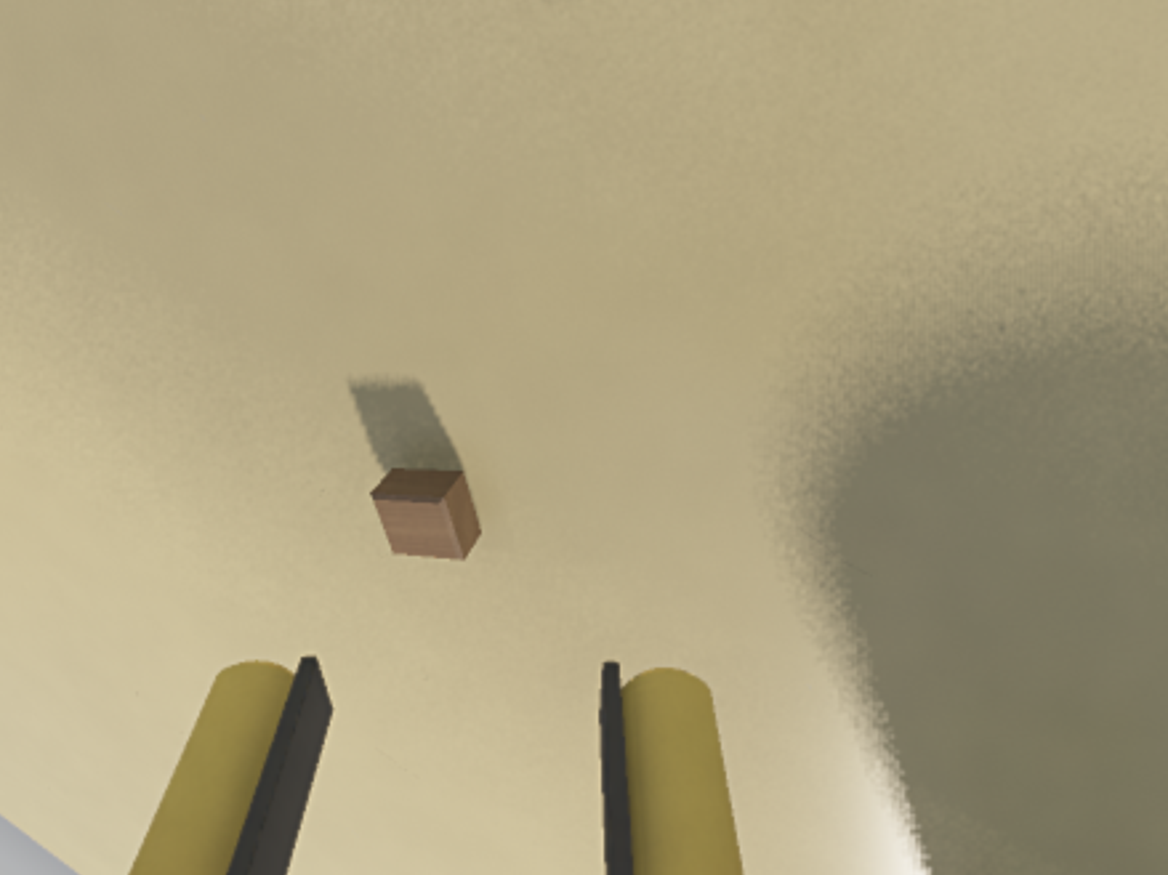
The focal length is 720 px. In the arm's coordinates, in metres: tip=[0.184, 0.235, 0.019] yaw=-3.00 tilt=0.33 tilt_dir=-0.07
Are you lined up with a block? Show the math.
Block: pixel (427, 514)
Going straight down, the gripper lands at: (582, 458)
Offset right in the image ≈ -0.030 m
Offset up in the image ≈ -0.014 m
Image right, in the arm's axes = (cos(yaw), sin(yaw)) = (cos(-3.00), sin(-3.00)) = (-0.990, -0.141)
Image up, in the arm's axes = (-sin(yaw), cos(yaw)) = (0.141, -0.990)
Move = offset right · image right + offset up · image up = -0.030 · (-0.990, -0.141) + (-0.014) · (0.141, -0.990) = (0.028, 0.018) m
Goal = tip + move = (0.184, 0.235) + (0.028, 0.018) = (0.212, 0.253) m
Distance to move = √(0.028² + 0.018²) = 0.033 m
Lined up (within 0.02 m)? 0.033 ≥ 0.02, so no
